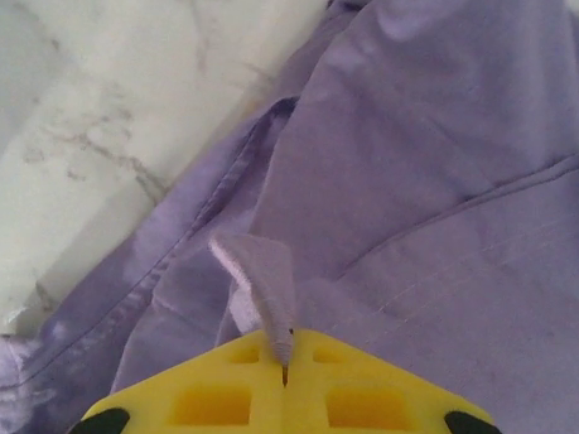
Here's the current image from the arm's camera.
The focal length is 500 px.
Input: Does the gap between the lens and point (312, 285) exceed 40 centimetres? Answer yes or no.
Output: no
Input: Depth to point (481, 323), please. In cm, please.
Output: approximately 17.4 centimetres
Input: What's the z-distance of point (99, 355) from the camera in cm?
Output: approximately 17.7 centimetres
Input: depth of point (468, 119)
In cm, please.
Output: approximately 16.9 centimetres
Input: Point (133, 196) and point (13, 298): distance in cm?
Output: approximately 5.6 centimetres
Input: how far away is point (133, 196) from the camera in this shot
In cm, please.
Output: approximately 17.7 centimetres
Input: How far is point (15, 93) from where the picture was taken in cm?
Output: approximately 16.3 centimetres
Input: How far off is point (13, 298) from whoever took this picture in cm?
Output: approximately 17.5 centimetres
